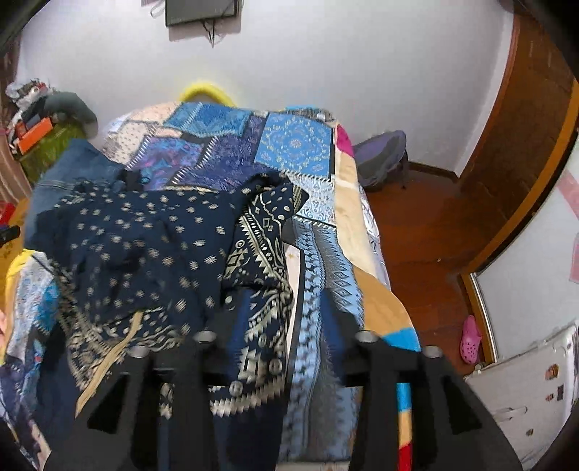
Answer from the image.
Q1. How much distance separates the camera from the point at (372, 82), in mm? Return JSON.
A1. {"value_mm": 1025}

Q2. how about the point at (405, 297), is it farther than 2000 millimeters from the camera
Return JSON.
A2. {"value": false}

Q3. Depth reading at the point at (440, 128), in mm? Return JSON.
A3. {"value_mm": 1208}

